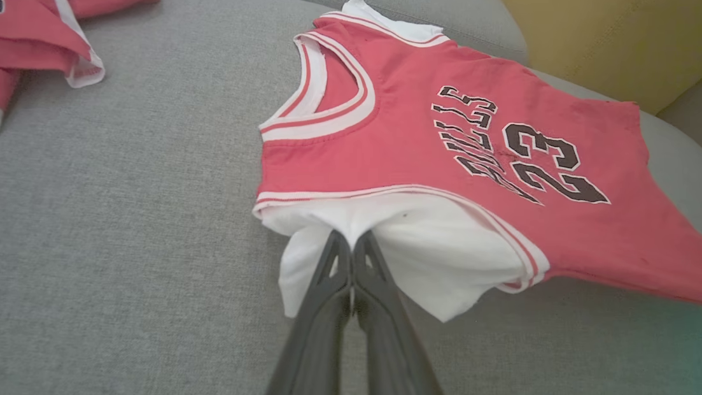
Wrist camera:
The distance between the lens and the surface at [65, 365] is 13.5 centimetres.
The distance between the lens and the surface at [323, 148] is 22.9 centimetres.
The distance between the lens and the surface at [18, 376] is 12.8 centimetres.
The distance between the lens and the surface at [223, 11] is 31.8 centimetres.
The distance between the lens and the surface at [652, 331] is 23.8 centimetres.
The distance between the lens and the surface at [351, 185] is 20.8 centimetres.
